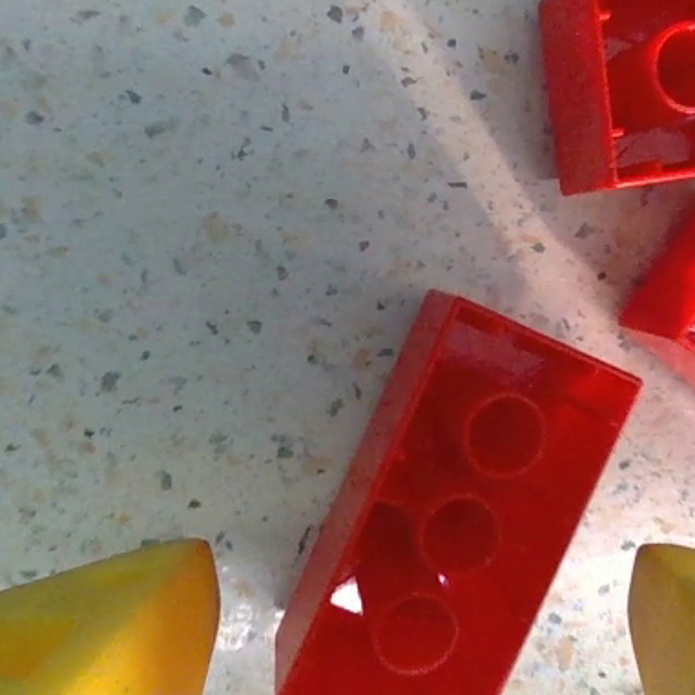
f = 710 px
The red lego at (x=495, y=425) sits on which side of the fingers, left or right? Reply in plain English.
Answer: Relative to the gripper, the red lego at (x=495, y=425) is on the right.
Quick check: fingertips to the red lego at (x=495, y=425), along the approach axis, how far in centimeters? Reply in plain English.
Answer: The forward distance from the fingertips along the approach axis to the red lego at (x=495, y=425) is 2.0 cm.
